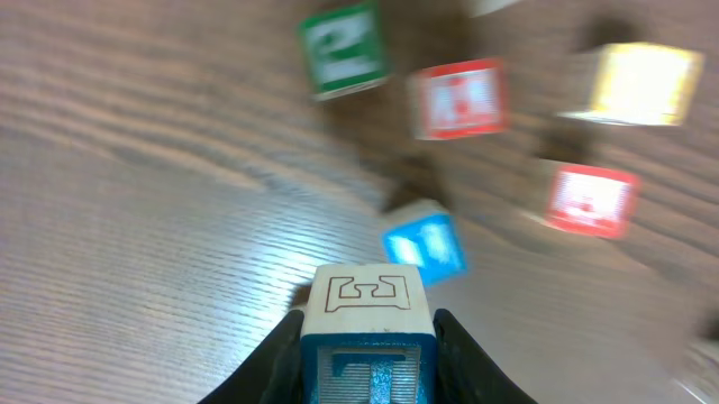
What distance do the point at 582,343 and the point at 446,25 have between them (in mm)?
195

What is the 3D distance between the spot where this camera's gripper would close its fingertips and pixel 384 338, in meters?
0.02

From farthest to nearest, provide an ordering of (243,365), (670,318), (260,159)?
1. (670,318)
2. (260,159)
3. (243,365)

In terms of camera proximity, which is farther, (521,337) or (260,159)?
(521,337)

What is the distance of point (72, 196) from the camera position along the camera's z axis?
0.617 ft

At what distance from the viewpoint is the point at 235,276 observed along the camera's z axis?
19.9 cm

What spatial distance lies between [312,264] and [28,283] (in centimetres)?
15.5

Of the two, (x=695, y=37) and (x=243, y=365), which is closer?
(x=243, y=365)

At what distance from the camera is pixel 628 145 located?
0.622ft

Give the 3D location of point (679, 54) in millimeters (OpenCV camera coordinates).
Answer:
(132, -62, 151)

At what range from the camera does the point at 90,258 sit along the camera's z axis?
7.67 inches

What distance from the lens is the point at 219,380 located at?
21.2 cm

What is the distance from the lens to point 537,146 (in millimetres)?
189

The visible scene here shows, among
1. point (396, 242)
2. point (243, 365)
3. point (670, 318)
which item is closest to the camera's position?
point (243, 365)

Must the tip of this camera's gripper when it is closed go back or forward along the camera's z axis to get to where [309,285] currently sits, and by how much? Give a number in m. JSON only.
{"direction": "forward", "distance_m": 0.106}

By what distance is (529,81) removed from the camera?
0.18 m

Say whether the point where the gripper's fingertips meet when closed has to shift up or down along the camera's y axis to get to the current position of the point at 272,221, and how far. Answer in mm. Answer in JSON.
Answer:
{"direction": "up", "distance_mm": 24}

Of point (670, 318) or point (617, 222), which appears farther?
point (670, 318)

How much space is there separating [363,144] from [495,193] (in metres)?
0.07

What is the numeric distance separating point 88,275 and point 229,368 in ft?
0.30

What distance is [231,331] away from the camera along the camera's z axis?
0.674 feet

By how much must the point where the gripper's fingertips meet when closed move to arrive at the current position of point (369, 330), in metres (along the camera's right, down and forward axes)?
(0.002, -0.006, -0.018)

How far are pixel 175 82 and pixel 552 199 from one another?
0.618 ft

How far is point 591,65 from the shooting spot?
0.545 ft

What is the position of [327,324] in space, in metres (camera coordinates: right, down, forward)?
(-0.008, 0.027, 0.079)

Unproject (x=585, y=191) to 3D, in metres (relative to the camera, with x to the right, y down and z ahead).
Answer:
(0.100, -0.005, 0.163)

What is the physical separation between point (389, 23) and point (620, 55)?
101 mm
